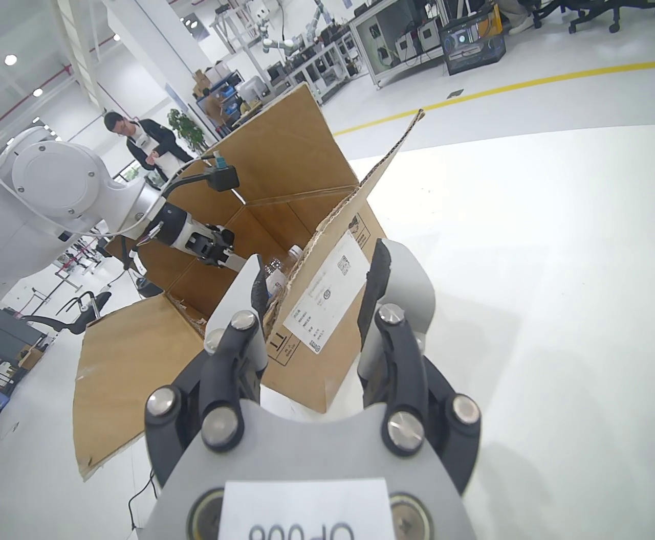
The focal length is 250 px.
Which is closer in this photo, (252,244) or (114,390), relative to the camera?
(114,390)

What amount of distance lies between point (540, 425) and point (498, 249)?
206mm

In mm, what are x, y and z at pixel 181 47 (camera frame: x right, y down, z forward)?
(-2620, -4301, 4452)

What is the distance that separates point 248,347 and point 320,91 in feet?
20.017

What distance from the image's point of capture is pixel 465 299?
0.300 m

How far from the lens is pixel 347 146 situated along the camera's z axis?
2.712m

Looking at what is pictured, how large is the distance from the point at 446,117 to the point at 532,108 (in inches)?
24.78

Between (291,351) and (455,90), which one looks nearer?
(291,351)

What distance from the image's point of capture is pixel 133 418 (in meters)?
0.192

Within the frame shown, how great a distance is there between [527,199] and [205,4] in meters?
7.647

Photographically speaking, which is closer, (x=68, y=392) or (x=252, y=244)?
(x=252, y=244)

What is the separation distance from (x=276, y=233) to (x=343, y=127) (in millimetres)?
3305

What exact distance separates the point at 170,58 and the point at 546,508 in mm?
6690

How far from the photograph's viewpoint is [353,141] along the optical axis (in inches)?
106.53

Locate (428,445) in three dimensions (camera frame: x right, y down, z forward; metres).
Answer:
(0.026, 0.042, 0.056)

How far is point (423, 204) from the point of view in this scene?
0.450m

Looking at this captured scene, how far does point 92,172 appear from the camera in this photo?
0.794 ft

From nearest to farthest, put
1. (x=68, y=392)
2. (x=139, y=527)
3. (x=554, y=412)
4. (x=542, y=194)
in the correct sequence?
(x=554, y=412) < (x=542, y=194) < (x=139, y=527) < (x=68, y=392)

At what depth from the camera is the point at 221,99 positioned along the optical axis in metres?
5.086

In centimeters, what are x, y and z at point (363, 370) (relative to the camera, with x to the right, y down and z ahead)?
(1.7, 3.8, 9.0)

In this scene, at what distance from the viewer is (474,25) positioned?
203.3cm

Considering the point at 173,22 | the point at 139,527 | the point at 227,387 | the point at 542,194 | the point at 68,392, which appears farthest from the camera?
the point at 173,22

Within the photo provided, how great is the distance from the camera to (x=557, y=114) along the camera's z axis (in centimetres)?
128.8
